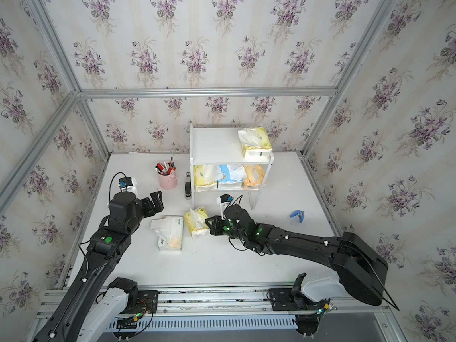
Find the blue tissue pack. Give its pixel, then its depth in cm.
(226, 182), 83.7 cm
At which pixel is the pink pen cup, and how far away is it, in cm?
(167, 182), 100.9 cm
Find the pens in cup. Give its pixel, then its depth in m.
(164, 169), 1.023 m
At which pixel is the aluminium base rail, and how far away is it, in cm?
(188, 308), 73.4 cm
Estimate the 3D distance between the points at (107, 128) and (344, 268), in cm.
114.3
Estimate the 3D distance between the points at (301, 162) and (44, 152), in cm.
122.8
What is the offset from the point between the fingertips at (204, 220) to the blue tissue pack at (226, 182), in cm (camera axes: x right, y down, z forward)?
8.8, -15.2, 1.1
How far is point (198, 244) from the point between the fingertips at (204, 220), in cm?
12.6
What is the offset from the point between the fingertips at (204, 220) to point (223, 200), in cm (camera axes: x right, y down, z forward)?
6.5, -9.0, -6.4
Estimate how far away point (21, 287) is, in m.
0.670
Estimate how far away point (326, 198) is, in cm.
109.0
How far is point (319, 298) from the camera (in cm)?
60.0
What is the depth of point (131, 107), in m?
1.042
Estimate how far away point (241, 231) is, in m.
0.635
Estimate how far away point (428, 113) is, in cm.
62.3
